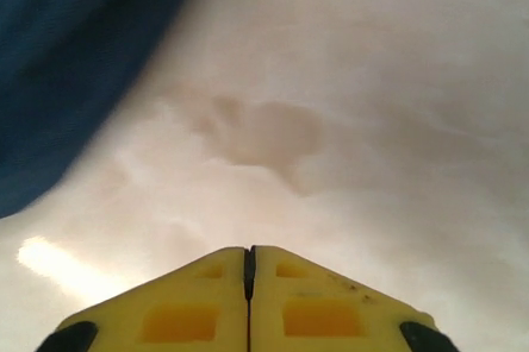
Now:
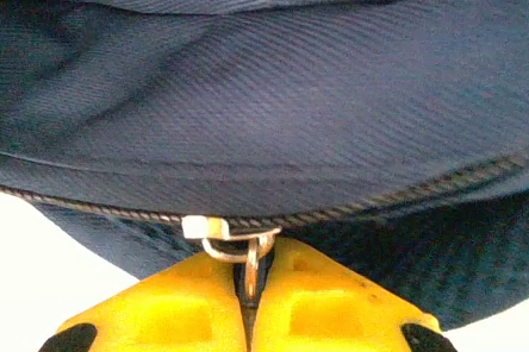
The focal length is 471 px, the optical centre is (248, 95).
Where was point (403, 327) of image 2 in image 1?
on the gripper
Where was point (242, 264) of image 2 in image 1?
moved
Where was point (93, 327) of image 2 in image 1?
on the gripper
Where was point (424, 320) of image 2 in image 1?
on the gripper
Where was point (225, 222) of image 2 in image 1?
out of view
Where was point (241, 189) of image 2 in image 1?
out of view
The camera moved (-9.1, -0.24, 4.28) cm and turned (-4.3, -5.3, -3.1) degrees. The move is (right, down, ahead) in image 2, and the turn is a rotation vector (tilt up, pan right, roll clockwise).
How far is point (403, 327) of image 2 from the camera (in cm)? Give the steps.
In image 1: it moves with the camera, so can't triangulate
Depth by eye ~ 6.2 cm
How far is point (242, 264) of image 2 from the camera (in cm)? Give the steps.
In image 1: it moved, so can't triangulate
Depth by eye ~ 8.0 cm
